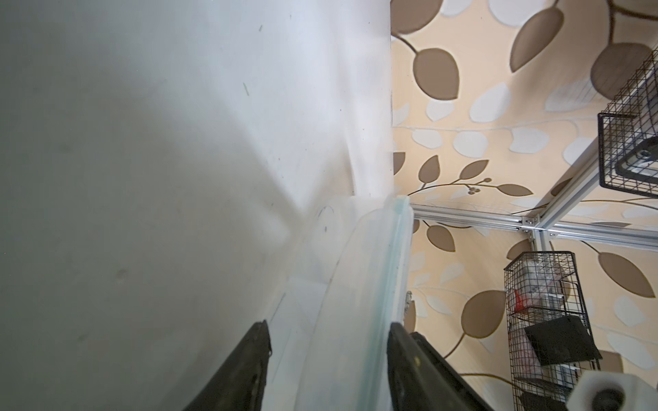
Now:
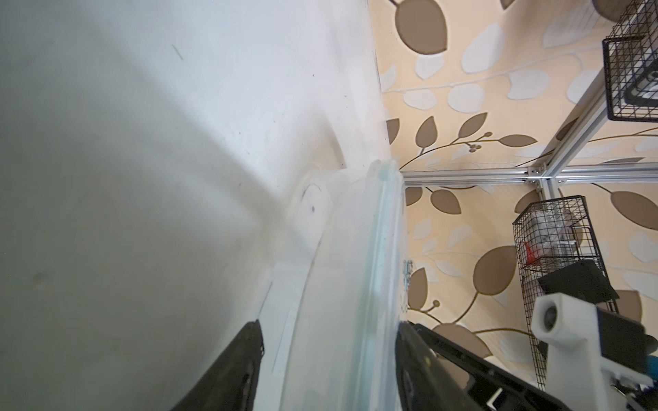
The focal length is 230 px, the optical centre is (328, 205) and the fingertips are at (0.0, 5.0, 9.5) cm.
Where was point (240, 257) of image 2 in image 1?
[264, 267]
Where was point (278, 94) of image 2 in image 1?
[312, 126]
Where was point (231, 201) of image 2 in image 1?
[265, 217]
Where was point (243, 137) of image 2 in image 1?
[281, 162]
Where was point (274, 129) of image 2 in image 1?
[304, 156]
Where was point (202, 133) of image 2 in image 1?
[253, 157]
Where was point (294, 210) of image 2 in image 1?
[311, 229]
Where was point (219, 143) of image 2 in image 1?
[263, 166]
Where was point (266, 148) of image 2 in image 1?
[296, 173]
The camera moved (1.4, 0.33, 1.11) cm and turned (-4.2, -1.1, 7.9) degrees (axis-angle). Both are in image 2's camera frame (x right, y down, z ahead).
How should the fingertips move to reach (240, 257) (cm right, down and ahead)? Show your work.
Same point in image 1: (264, 267)
Lens distortion: small
Without the rotation = (264, 267) rotated by (4.2, 1.1, -7.9) degrees = (278, 257)
Parallax in x = 278 - 240 = 38 px
Pixels from centre = 278 - 328 = -50 px
Depth = (focal length * move right - pixels from centre * move ahead) / parallax = (230 * 1.4 - (-50) * 1.11) / 38 = (322 - (-55.5)) / 38 = 377.5 / 38 = 9.9 cm
Right of the camera = (x - centre x) * depth / focal length = (240 - 328) * 9.9 / 230 = -3.8 cm
Down from the camera = (y - centre y) * depth / focal length = (257 - 205) * 9.9 / 230 = 2.2 cm
From the fingertips = (right, down, depth) - fingertips = (-3.8, 2.2, 9.9) - (0.0, 5.0, 9.5) = (-3.8, -2.8, 0.4) cm
Would the fingertips close on that exact spot? no
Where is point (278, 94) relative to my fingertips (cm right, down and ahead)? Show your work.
Same point in image 1: (312, 126)
Lens distortion: small
Without the rotation = (312, 126) rotated by (4.2, 1.1, -7.9) degrees = (304, 110)
Parallax in x = 304 - 278 = 26 px
Pixels from centre = 304 - 328 = -24 px
Depth = (focal length * move right - pixels from centre * move ahead) / parallax = (230 * 1.4 - (-24) * 1.11) / 26 = (322 - (-26.64)) / 26 = 348.64 / 26 = 13.4 cm
Right of the camera ~ -2.9 cm
Down from the camera ~ -6.1 cm
From the fingertips = (right, down, depth) - fingertips = (-2.9, -6.1, 13.4) - (0.0, 5.0, 9.5) = (-2.9, -11.1, 3.9) cm
Would the fingertips close on that exact spot? no
